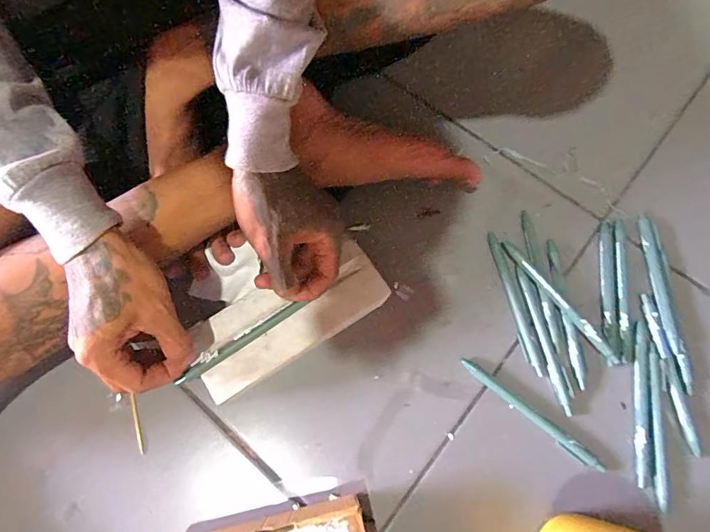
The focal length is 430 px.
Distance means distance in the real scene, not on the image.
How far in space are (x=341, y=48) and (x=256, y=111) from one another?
0.108 metres

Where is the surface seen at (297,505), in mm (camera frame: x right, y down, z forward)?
(-51, 207, 368)

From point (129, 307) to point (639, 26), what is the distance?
57.3cm

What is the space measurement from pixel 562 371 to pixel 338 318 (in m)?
0.214

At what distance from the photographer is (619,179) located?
0.488 meters

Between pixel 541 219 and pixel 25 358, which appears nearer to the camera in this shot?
pixel 25 358

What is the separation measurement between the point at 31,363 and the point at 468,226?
1.394 feet

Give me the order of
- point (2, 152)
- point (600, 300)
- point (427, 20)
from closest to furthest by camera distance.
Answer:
point (2, 152)
point (427, 20)
point (600, 300)

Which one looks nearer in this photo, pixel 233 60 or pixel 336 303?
pixel 233 60

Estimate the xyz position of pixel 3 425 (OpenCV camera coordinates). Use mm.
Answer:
(-339, 153, 384)

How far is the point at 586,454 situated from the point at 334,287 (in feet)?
0.864

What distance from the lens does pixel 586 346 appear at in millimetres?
426

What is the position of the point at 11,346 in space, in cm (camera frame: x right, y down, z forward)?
(-27.4, 6.4, 31.9)

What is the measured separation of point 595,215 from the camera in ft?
1.552

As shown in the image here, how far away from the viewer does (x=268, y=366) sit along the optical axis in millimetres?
366

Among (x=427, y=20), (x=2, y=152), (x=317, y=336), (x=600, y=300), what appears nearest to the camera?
(x=2, y=152)

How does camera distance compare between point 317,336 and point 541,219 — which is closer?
point 317,336

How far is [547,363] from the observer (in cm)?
41.7

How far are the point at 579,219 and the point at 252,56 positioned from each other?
370mm

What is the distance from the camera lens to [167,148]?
0.381 meters

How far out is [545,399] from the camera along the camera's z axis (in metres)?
0.411

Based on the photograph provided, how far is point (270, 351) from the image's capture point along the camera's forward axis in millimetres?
371

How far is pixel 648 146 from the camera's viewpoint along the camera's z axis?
50.0 cm
